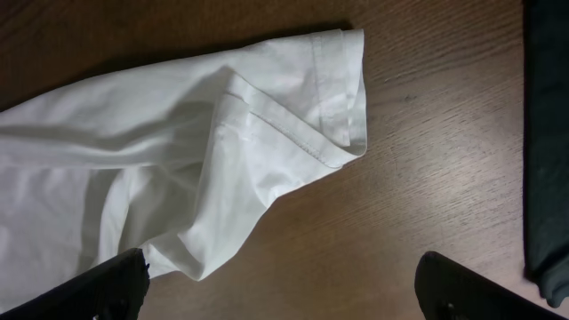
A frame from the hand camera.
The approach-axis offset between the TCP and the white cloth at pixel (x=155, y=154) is 14.1 cm.
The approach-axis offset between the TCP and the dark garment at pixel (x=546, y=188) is 14.5 cm.
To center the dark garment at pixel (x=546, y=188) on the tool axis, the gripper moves 22.8 cm right and 5.5 cm down.
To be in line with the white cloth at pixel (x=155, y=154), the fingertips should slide 10.3 cm left.
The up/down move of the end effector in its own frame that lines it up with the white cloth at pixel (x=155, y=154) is 2.2 cm down.
